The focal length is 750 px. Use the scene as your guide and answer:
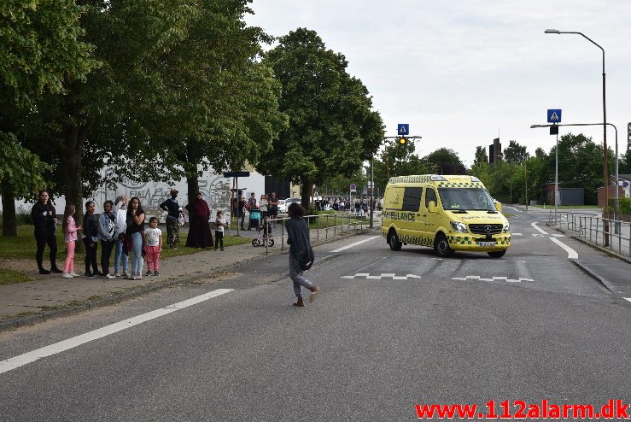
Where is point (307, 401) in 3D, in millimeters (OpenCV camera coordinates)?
(-57, 1403, 5555)

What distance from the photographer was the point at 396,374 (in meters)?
6.46

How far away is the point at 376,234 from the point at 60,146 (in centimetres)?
2010

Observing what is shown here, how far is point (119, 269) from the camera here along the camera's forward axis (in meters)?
15.4

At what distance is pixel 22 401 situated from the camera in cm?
562

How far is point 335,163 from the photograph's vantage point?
46.6 metres

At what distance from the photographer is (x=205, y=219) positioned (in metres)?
23.7

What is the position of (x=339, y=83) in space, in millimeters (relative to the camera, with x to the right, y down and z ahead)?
(1512, -8071, 47562)

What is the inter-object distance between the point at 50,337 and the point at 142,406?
3661 millimetres

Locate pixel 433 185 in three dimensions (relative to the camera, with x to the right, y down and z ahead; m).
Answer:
(3.47, -0.74, 22.17)

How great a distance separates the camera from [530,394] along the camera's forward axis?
581 centimetres

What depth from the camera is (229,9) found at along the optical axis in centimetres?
2272

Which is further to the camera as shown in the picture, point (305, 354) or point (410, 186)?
point (410, 186)

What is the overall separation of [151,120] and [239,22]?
431 centimetres

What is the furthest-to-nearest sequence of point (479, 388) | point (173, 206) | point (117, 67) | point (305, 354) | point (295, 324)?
point (173, 206) > point (117, 67) > point (295, 324) > point (305, 354) > point (479, 388)

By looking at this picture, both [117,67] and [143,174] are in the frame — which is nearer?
[117,67]

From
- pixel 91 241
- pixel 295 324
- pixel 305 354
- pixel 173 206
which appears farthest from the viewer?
pixel 173 206

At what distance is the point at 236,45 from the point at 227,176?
6.93m

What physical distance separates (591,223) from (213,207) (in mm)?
17605

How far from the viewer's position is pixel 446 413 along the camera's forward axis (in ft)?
17.3

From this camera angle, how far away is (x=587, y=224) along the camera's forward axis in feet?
107

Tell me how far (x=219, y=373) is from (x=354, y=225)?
3259 centimetres

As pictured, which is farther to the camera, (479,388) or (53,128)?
(53,128)
